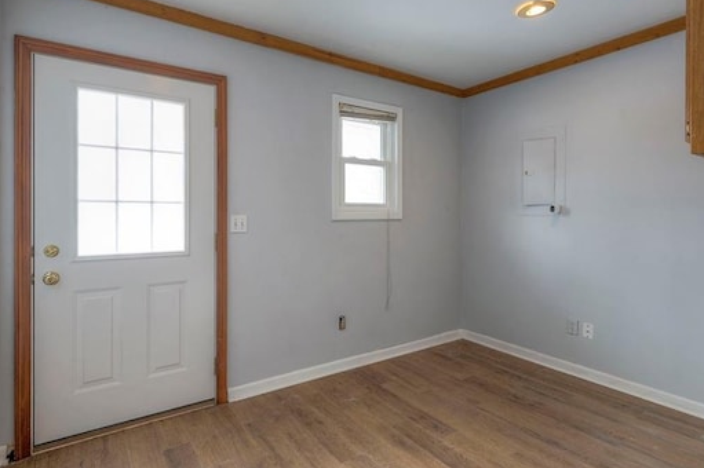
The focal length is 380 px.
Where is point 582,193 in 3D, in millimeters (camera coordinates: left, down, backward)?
(-1747, -322, -3022)

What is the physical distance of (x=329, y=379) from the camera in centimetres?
290

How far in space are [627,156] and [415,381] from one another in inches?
86.9

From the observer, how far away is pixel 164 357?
2.24 meters

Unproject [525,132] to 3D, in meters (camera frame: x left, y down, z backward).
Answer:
(-1.48, -0.88, -3.33)

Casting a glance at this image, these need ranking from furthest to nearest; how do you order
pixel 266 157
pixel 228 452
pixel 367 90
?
pixel 367 90
pixel 266 157
pixel 228 452

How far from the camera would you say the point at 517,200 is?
11.2ft

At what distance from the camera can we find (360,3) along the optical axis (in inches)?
85.2

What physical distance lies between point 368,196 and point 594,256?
175cm

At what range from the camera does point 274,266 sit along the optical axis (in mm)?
2659

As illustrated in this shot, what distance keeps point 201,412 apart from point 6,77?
7.02 ft

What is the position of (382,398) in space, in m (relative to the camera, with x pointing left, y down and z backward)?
(-0.19, 1.11, -2.63)

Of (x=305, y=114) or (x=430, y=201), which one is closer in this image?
(x=305, y=114)

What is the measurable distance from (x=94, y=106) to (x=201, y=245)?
0.99 metres

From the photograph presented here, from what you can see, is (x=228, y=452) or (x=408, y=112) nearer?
(x=228, y=452)

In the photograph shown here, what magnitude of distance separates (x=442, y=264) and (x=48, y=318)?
3.11m

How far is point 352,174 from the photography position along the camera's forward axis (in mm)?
3097

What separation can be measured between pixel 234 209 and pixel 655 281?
9.36 feet

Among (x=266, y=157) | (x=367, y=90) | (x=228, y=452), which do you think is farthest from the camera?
(x=367, y=90)

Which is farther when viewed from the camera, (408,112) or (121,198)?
(408,112)

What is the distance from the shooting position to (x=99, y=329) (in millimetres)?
2024

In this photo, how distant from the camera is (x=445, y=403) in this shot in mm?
2578

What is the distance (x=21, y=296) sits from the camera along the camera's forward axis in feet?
5.85
